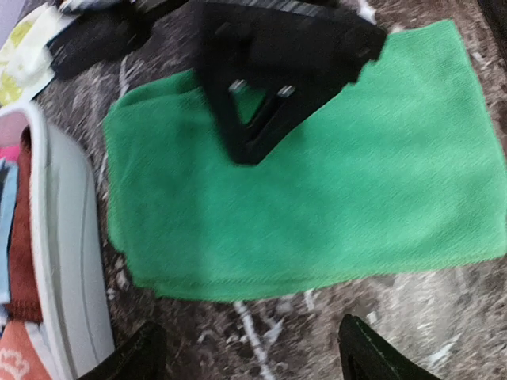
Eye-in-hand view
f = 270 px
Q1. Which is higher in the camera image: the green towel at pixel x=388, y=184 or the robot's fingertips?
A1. the green towel at pixel x=388, y=184

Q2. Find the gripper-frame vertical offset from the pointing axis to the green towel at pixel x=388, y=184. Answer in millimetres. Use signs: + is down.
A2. -32

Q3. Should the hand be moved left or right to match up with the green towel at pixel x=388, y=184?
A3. right

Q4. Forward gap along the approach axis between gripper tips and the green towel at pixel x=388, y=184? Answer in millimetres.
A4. 72

